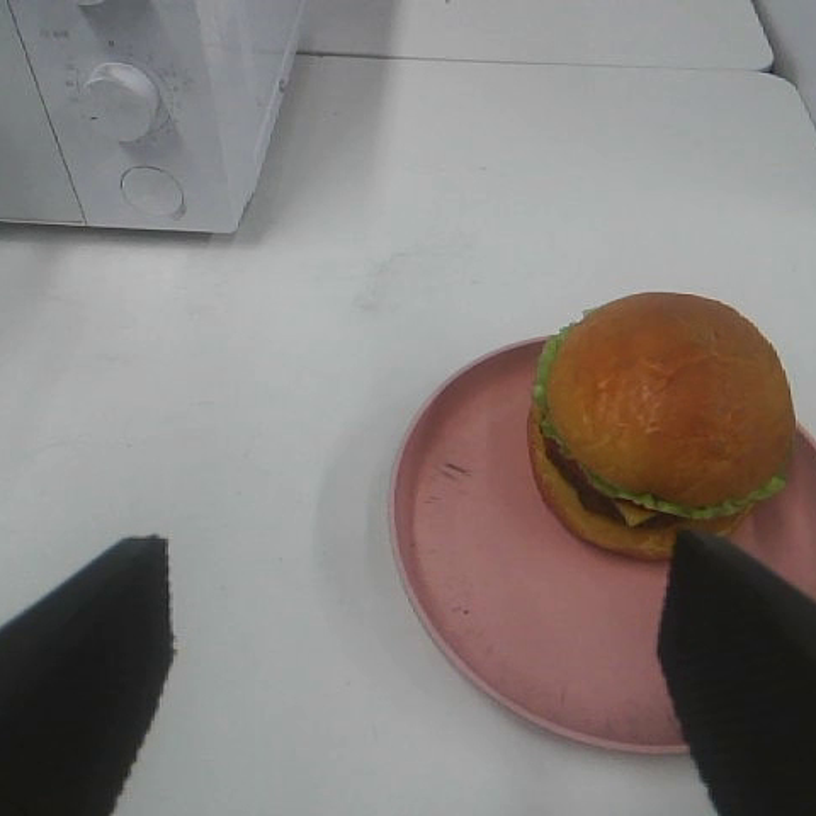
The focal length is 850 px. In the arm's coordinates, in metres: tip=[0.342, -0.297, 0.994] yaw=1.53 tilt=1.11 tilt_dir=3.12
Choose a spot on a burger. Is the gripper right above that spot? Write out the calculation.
Burger: pixel (665, 417)
Going straight down, the gripper lands: below the image
Offset right in the image ≈ 0.089 m
Offset up in the image ≈ 0.142 m
Image right, in the arm's axes = (cos(yaw), sin(yaw)) = (cos(1.53), sin(1.53)) = (0.041, 0.999)
Image up, in the arm's axes = (-sin(yaw), cos(yaw)) = (-0.999, 0.041)
Move = offset right × image right + offset up × image up = 0.089 × (0.041, 0.999) + 0.142 × (-0.999, 0.041) = (-0.138, 0.095) m
Goal = tip + move = (0.342, -0.297) + (-0.138, 0.095) = (0.204, -0.202) m
Distance to move = √((-0.138)² + 0.095²) = 0.168 m
Lined up (within 0.02 m)? 0.168 ≥ 0.02, so no
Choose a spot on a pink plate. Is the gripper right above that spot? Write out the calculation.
Pink plate: pixel (504, 595)
Going straight down, the gripper lands: below the image
Offset right in the image ≈ 0.035 m
Offset up in the image ≈ 0.123 m
Image right, in the arm's axes = (cos(yaw), sin(yaw)) = (cos(1.53), sin(1.53)) = (0.041, 0.999)
Image up, in the arm's axes = (-sin(yaw), cos(yaw)) = (-0.999, 0.041)
Move = offset right × image right + offset up × image up = 0.035 × (0.041, 0.999) + 0.123 × (-0.999, 0.041) = (-0.121, 0.040) m
Goal = tip + move = (0.342, -0.297) + (-0.121, 0.040) = (0.221, -0.257) m
Distance to move = √((-0.121)² + 0.040²) = 0.127 m
Lined up (within 0.02 m)? 0.127 ≥ 0.02, so no
